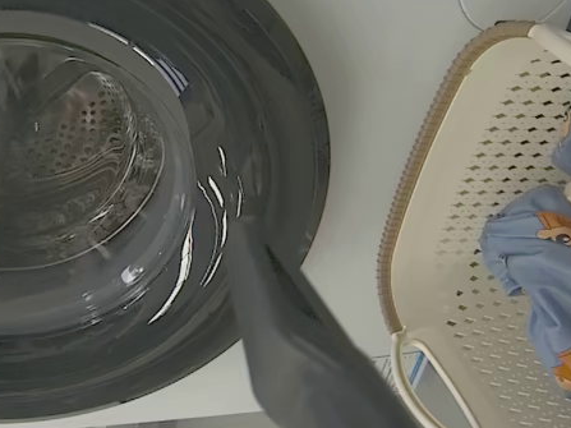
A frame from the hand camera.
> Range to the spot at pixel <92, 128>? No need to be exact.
The spot at pixel <92, 128> sits about 0.48 metres away.
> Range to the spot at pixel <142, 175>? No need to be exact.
The spot at pixel <142, 175> sits about 0.52 metres away.
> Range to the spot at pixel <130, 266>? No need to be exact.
The spot at pixel <130, 266> sits about 0.56 metres away.
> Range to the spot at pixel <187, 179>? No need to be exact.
The spot at pixel <187, 179> sits about 0.51 metres away.
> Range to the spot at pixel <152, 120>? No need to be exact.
The spot at pixel <152, 120> sits about 0.48 metres away.
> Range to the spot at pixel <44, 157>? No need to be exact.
The spot at pixel <44, 157> sits about 0.49 metres away.
